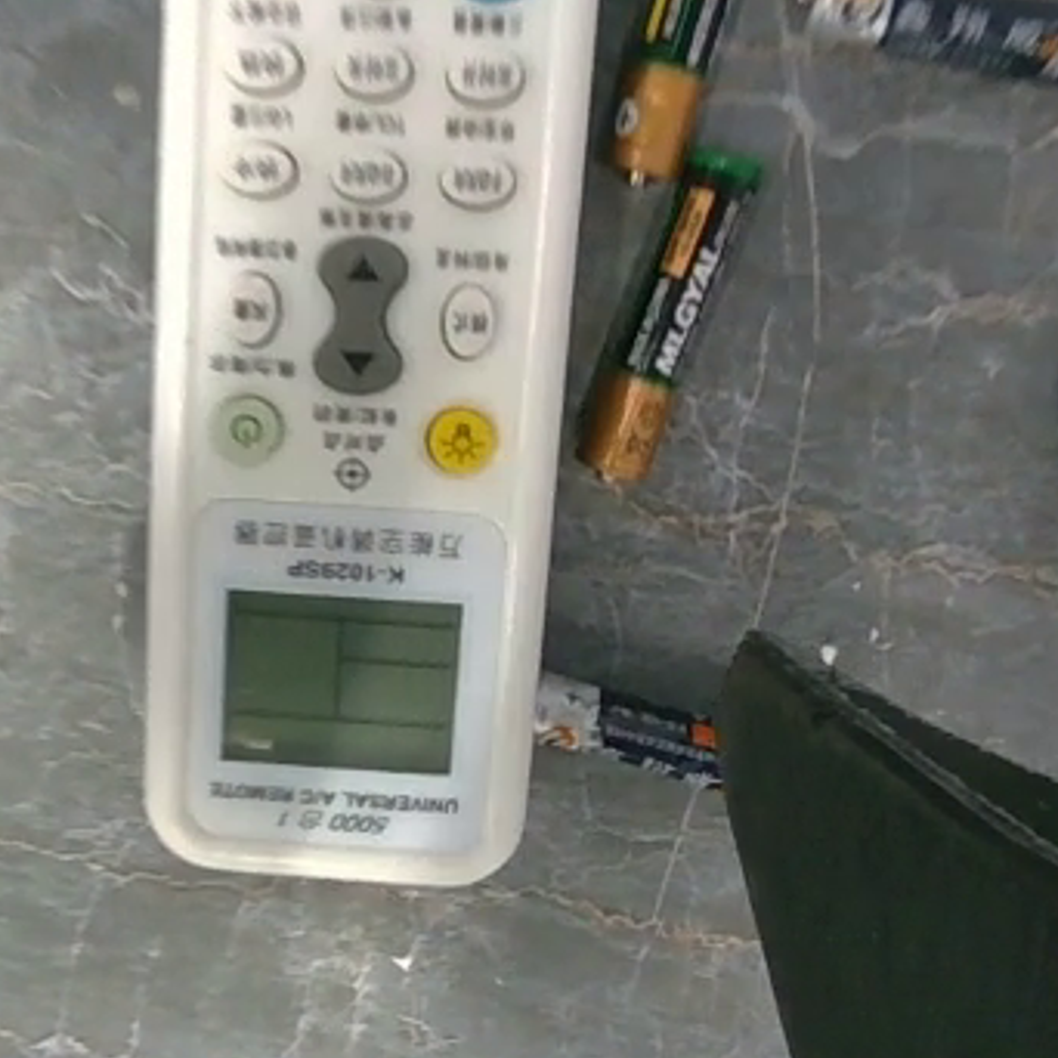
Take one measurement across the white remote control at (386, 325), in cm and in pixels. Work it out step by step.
Actual span ≈ 4.8 cm
Opposite edges: (157, 309), (564, 339)
Apparent span = √((564 - 157)² + (339 - 309)²) = 408 px
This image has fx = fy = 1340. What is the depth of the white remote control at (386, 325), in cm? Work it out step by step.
Depth = focal length · actual span / apparent span = 1340 · 4.8 / 408 = 15.8 cm
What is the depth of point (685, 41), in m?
0.16
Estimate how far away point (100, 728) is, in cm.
19.3
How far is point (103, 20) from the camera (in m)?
0.17
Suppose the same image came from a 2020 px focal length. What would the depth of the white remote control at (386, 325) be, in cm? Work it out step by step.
Depth = focal length · actual span / apparent span = 2020 · 4.8 / 408 = 23.8 cm
